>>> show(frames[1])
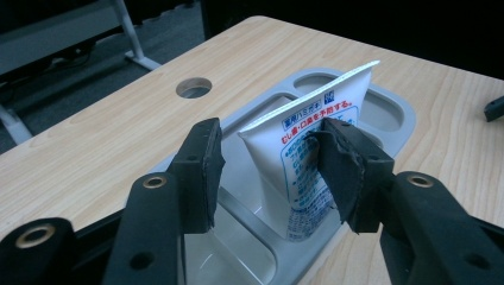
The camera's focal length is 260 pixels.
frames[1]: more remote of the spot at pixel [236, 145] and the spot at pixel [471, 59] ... The spot at pixel [471, 59]
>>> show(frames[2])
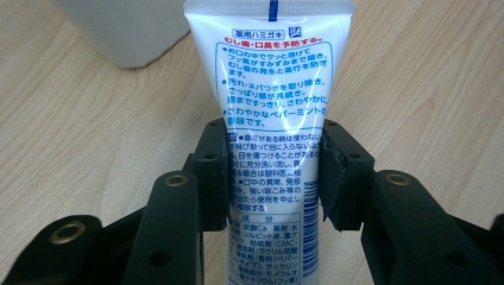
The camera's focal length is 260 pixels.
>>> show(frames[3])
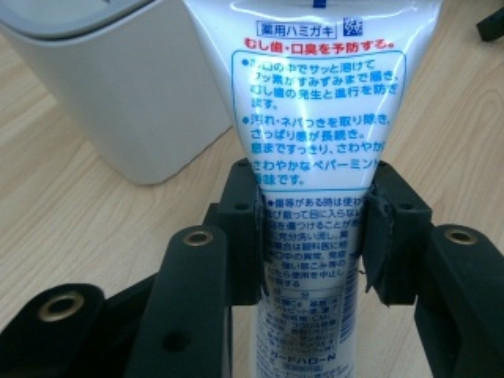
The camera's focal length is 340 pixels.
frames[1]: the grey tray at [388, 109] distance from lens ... 0.14 metres
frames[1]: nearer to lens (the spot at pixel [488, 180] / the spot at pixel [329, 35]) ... The spot at pixel [488, 180]
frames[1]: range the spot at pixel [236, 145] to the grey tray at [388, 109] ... 0.09 metres
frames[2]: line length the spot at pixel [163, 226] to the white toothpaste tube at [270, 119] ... 0.05 metres
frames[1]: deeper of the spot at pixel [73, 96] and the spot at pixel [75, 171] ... The spot at pixel [73, 96]
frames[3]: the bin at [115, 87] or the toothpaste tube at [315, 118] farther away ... The bin
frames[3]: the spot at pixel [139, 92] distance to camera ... 0.17 metres
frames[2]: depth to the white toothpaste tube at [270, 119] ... 0.09 metres
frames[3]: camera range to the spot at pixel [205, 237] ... 0.08 metres
